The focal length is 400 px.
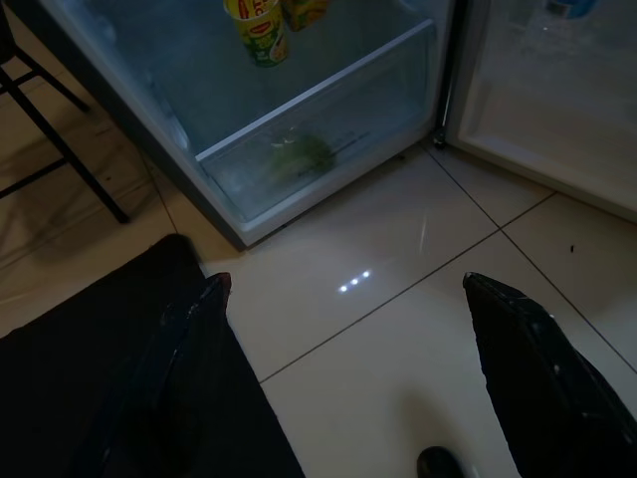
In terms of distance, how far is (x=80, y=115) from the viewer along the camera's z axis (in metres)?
1.004

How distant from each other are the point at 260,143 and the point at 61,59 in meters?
0.252

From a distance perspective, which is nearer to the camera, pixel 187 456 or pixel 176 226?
pixel 187 456

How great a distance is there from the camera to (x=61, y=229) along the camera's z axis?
87.0cm

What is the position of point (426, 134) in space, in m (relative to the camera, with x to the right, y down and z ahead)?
(0.202, -0.197, 0.732)

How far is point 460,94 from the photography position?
0.575 m

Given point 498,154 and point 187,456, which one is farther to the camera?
point 498,154

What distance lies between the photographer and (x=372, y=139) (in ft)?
2.236

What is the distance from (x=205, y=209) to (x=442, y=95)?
1.359 feet

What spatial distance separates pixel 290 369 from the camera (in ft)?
2.106

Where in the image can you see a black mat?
(108, 399)

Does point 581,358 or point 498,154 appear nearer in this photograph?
point 581,358

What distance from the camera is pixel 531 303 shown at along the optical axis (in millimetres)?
83

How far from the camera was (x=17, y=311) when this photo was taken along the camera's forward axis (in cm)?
81.0

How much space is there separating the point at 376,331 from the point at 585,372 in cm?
59.0

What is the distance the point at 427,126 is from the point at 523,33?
0.306 metres

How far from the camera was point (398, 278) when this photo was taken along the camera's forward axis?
670 mm

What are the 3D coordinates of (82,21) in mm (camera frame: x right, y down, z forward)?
(-188, -176, 312)
